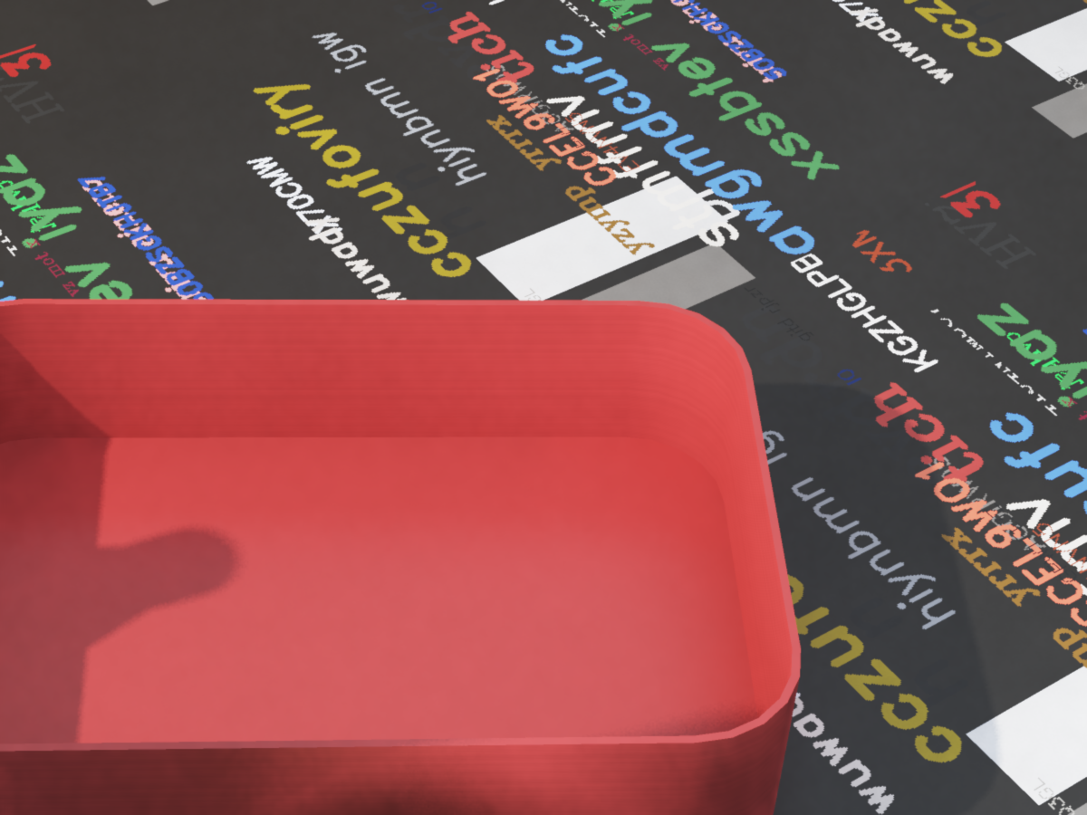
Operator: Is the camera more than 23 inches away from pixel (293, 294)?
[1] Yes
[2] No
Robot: [1] Yes
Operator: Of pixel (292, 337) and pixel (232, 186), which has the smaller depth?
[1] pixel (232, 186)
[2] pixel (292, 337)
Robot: [2] pixel (292, 337)
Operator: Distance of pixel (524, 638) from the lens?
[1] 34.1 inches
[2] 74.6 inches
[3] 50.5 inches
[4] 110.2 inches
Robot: [1] 34.1 inches
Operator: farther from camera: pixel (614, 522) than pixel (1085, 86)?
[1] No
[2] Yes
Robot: [1] No
